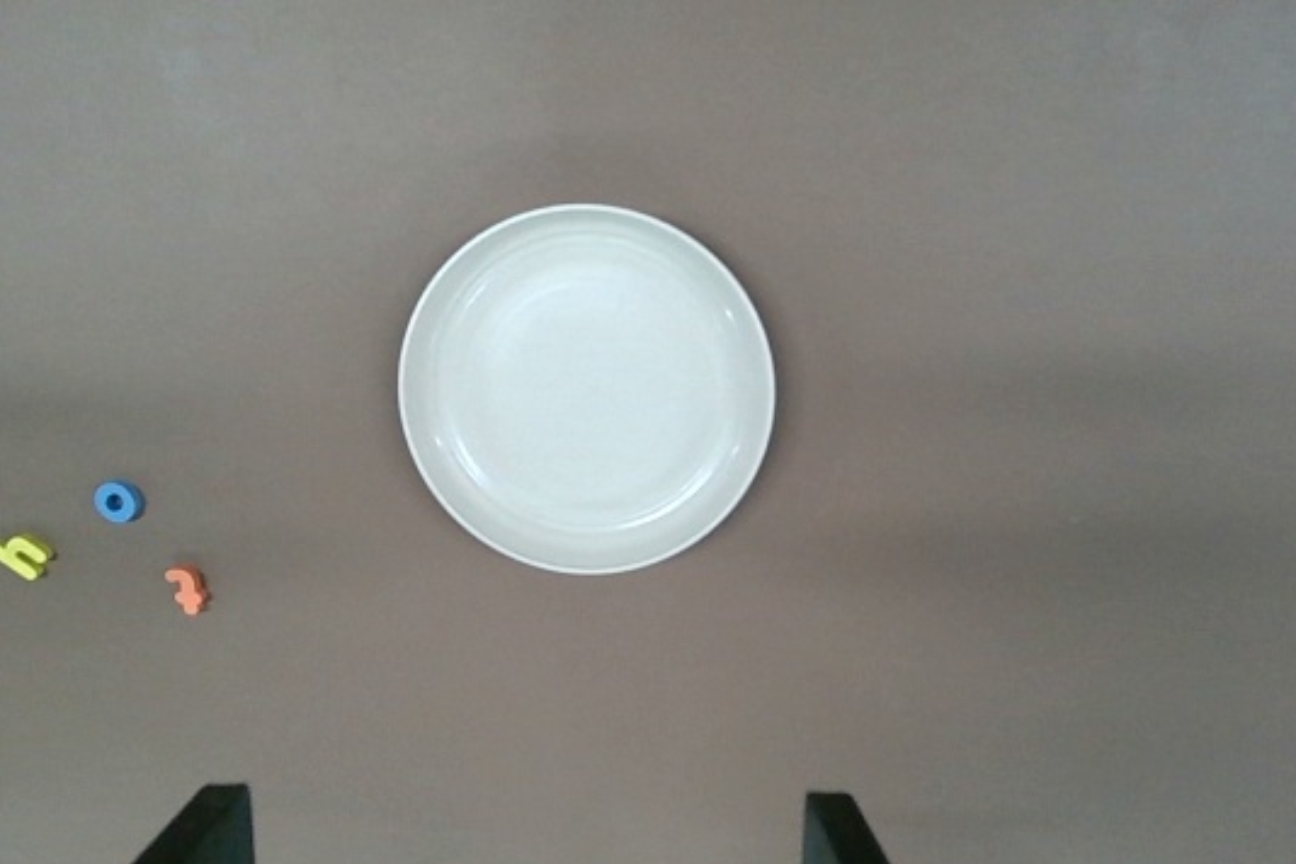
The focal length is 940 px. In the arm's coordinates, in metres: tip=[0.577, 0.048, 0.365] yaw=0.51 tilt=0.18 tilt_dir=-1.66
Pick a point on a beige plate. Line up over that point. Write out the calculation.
Beige plate: pixel (588, 391)
Spot straight below the gripper: (639, 405)
Error right in the image ≈ -0.028 m
Error up in the image ≈ 0.007 m
Image right, in the arm's axes = (cos(yaw), sin(yaw)) = (cos(0.51), sin(0.51)) = (0.873, 0.488)
Image up, in the arm's axes = (-sin(yaw), cos(yaw)) = (-0.488, 0.873)
Move = error right × image right + error up × image up = -0.028 × (0.873, 0.488) + 0.007 × (-0.488, 0.873) = (-0.028, -0.008) m
New position = tip + move = (0.577, 0.048) + (-0.028, -0.008) = (0.549, 0.040) m
Length of the move = √((-0.028)² + (-0.008)²) = 0.029 m
Lined up to begin with (within 0.02 m)? 0.029 ≥ 0.02, so no
